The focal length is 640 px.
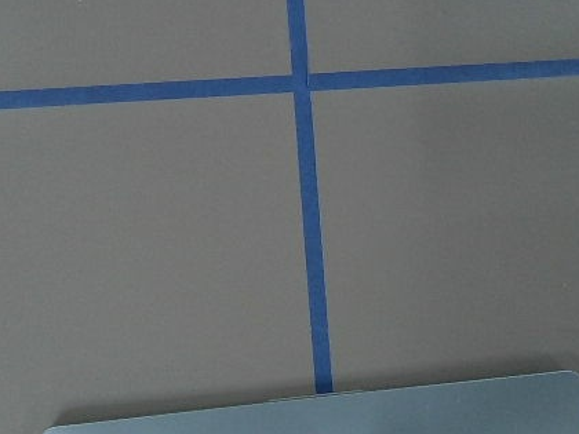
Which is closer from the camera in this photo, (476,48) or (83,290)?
(83,290)

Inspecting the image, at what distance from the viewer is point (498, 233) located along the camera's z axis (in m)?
0.384

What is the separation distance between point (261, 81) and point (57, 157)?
0.409ft

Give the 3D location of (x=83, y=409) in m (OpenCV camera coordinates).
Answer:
(-0.118, 0.111, 0.359)

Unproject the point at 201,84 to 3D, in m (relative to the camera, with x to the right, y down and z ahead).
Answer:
(-0.050, -0.076, 0.370)

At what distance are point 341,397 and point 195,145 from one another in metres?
0.168

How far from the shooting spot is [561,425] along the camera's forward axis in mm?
379

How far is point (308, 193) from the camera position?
0.374m

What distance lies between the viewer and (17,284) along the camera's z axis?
0.358 meters

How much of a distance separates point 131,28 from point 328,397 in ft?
0.789

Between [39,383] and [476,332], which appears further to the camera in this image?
[476,332]

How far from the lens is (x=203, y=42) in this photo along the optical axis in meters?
0.370

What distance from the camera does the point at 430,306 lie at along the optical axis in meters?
0.380

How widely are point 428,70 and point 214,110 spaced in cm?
12.7

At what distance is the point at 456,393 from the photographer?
0.373 metres

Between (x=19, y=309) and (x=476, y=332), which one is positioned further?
(x=476, y=332)

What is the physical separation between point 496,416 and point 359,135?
183 mm

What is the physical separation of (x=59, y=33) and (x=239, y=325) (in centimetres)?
19.6

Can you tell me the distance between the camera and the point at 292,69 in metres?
0.375

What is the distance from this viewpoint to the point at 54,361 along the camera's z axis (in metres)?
0.358

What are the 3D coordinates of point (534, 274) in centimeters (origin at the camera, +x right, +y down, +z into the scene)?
(14.5, 3.5, 38.6)
